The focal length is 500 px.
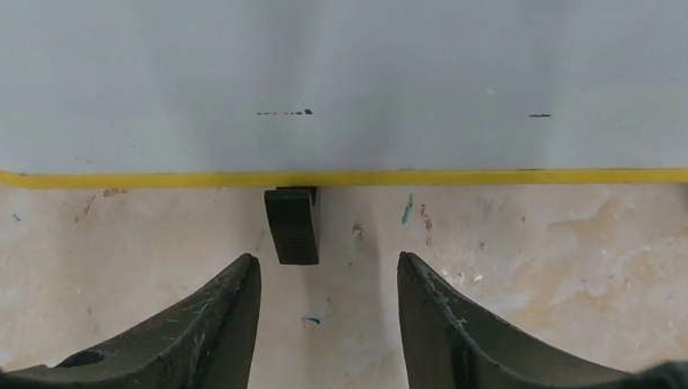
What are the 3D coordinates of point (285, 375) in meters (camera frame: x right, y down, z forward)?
(-0.020, 0.064, 0.173)

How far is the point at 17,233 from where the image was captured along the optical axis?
0.566ft

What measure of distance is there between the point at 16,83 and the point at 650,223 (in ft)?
0.679

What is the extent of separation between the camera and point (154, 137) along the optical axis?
0.137m

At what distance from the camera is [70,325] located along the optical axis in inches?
6.74

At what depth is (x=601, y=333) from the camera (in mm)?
177

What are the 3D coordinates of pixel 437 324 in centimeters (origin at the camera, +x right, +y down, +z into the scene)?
(1.7, 2.4, 9.1)

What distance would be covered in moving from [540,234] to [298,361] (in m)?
0.098

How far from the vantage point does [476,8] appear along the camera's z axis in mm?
108

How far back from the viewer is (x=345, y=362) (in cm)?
17.4

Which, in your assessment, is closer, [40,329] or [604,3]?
[604,3]

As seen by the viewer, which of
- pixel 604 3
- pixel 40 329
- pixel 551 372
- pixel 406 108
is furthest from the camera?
pixel 40 329

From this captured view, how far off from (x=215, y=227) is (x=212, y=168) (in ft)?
0.115

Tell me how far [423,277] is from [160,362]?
66 mm

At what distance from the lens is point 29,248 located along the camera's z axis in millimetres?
172

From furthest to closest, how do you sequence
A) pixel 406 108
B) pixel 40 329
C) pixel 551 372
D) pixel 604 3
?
1. pixel 40 329
2. pixel 406 108
3. pixel 604 3
4. pixel 551 372

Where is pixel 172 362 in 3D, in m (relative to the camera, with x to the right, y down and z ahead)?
(-0.024, 0.023, 0.068)

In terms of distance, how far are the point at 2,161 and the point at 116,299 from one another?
5.9 cm

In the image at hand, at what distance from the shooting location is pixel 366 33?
0.112 m

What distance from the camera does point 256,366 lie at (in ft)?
0.565

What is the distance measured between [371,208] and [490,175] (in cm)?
4.5

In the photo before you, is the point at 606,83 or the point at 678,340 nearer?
the point at 606,83

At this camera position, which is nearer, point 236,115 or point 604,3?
point 604,3
